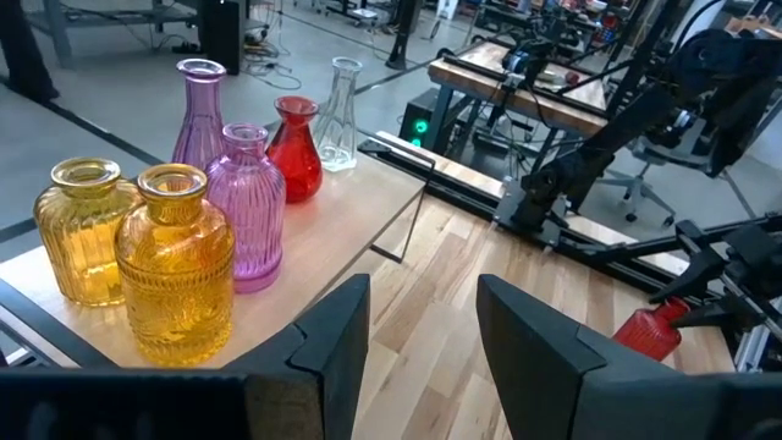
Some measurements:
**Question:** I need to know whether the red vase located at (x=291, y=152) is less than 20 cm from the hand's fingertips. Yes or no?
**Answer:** no

